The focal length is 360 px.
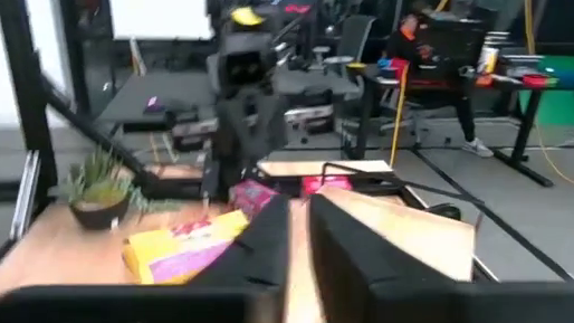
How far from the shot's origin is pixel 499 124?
174.27 inches

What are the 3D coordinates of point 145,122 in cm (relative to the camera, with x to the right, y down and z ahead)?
(-41.8, -11.6, 104.4)

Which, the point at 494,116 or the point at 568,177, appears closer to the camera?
the point at 568,177

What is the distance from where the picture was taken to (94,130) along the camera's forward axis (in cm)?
67.5

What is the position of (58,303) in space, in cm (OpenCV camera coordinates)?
(-2.2, 1.4, 3.4)

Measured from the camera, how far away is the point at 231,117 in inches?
14.30

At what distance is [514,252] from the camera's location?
222.1 centimetres

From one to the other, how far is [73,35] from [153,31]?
87.7 centimetres

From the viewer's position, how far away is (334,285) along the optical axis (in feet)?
0.260

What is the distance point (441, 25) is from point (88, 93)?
3.347 metres

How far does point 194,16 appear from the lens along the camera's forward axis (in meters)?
3.282

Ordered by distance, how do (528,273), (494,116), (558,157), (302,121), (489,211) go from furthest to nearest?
(494,116)
(558,157)
(489,211)
(528,273)
(302,121)

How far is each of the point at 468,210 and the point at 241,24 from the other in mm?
2650

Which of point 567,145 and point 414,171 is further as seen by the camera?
point 567,145

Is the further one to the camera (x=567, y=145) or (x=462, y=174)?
(x=567, y=145)

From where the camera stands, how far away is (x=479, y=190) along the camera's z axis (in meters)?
2.925

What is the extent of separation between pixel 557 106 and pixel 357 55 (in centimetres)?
270.8

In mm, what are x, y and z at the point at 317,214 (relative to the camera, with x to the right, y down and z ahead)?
(7, 13, 91)

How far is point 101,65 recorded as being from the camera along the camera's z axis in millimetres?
3531

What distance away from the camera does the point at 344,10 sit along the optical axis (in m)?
3.578

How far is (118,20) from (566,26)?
4684 millimetres

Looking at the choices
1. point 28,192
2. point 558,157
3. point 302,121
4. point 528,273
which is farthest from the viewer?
point 558,157

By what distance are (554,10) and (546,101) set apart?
3.233 feet
